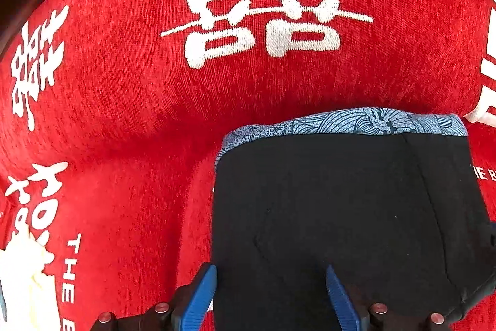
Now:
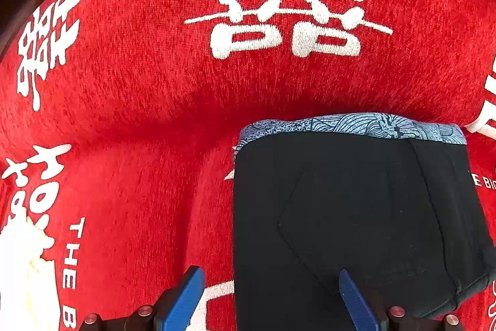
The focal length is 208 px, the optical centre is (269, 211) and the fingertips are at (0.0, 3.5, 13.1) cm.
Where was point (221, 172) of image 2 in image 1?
[209, 184]
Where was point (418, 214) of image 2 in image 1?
[414, 214]
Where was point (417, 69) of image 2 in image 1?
[404, 57]
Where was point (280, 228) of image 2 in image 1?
[257, 243]
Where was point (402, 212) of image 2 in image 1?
[395, 214]
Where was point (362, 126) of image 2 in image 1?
[350, 124]
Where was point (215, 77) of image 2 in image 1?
[193, 88]
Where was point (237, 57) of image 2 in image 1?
[212, 65]
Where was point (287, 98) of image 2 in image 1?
[270, 102]
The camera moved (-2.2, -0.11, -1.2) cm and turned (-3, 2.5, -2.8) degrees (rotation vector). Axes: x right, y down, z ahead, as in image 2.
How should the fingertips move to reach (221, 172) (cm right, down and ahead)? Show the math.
In image 1: (209, 184)
Lens distortion: small
Without the rotation = (209, 184) rotated by (3, -2.5, 2.8) degrees = (200, 169)
Disparity in x = 200 - 221 = -21 px
Pixels from centre = 200 - 269 = -69 px
Depth = (focal length * move right - pixels from centre * move ahead) / disparity = (208 * (-2.2) - (-69) * (-1.2)) / (-21) = (-457.6 - 82.8) / (-21) = -540.4 / (-21) = 25.7 cm
Right of the camera ~ -6.2 cm
Down from the camera ~ -5.0 cm
Offset = (right, down, depth) - fingertips = (-6.2, -5.0, 25.7) - (0.0, 3.5, 13.1) = (-6.2, -8.5, 12.6) cm
Between the fingers? no
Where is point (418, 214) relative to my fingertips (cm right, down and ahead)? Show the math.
In image 1: (414, 214)
Lens distortion: too large to triangulate
Depth by eye ~ 14.6 cm
Right of the camera ~ 12.8 cm
Down from the camera ~ 0.2 cm
Offset = (right, down, depth) - fingertips = (12.8, 0.2, 14.6) - (0.0, 3.5, 13.1) = (12.8, -3.3, 1.5) cm
Between the fingers? no
